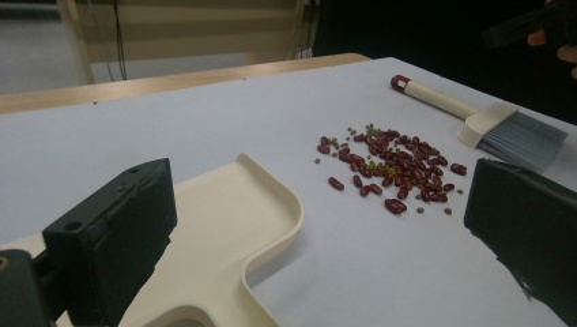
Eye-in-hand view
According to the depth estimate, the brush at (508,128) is 396 mm from the camera.
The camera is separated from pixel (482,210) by 85 mm.
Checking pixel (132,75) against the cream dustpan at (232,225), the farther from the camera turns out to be pixel (132,75).
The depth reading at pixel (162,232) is 80 mm.
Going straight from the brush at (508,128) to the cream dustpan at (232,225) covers 394 mm.
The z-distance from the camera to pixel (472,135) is 362 mm.
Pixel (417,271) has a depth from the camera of 204 mm.
